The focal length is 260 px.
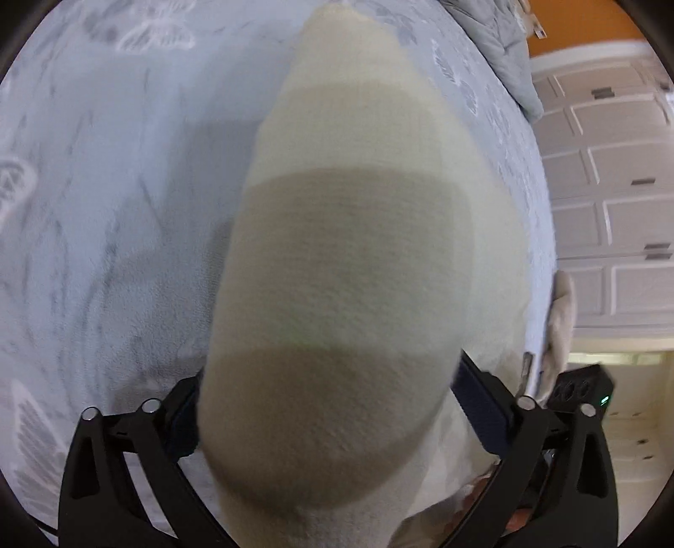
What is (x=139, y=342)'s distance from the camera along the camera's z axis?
7.5cm

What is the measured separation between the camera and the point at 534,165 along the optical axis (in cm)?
63.6

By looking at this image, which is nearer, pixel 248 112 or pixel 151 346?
pixel 151 346

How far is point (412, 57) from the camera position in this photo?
22.3cm

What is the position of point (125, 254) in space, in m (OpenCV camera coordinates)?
(-0.080, -0.008, 0.074)

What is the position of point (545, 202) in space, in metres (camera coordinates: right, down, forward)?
(0.738, -0.256, 0.672)

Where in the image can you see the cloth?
(337, 295)

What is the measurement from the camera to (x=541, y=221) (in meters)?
0.563

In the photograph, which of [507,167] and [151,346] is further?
[507,167]

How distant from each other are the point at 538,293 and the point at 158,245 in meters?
0.664

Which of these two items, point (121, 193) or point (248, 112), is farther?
point (248, 112)

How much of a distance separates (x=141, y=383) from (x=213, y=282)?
0.053m

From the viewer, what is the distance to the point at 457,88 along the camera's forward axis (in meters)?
0.288

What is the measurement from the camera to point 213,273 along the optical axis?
0.096m

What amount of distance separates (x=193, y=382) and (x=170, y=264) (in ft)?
0.147

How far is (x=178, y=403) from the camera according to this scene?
64 millimetres

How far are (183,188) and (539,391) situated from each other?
0.849 meters

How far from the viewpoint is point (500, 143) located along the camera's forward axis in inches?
14.77
